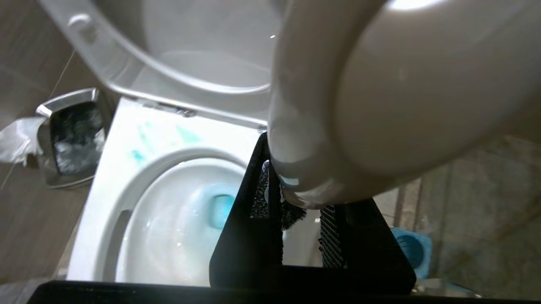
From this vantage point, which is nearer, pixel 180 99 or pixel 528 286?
pixel 180 99

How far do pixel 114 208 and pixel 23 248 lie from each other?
18.52 inches

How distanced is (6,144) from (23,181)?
0.116 m

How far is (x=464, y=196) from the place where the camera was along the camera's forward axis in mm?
817

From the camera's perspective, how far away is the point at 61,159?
66.0cm

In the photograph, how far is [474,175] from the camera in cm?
83.3

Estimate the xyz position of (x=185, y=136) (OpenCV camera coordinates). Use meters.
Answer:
(-0.147, -0.027, 0.464)

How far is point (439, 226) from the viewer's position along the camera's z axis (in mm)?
798

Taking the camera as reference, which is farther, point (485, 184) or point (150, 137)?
point (485, 184)

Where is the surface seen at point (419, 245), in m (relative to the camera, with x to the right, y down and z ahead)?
(0.353, 0.225, 0.648)

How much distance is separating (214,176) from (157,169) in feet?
0.350

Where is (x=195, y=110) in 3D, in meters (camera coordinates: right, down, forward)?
(-0.131, -0.071, 0.465)

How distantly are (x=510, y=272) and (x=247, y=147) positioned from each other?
82.4cm

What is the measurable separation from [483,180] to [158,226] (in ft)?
3.033

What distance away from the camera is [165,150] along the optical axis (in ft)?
1.513

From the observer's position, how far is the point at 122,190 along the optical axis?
452 mm

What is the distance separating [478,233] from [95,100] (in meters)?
1.090

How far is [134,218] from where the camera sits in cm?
49.8

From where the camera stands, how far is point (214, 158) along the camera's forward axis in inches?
19.53

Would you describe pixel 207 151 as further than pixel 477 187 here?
No

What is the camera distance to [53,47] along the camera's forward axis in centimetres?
65.9
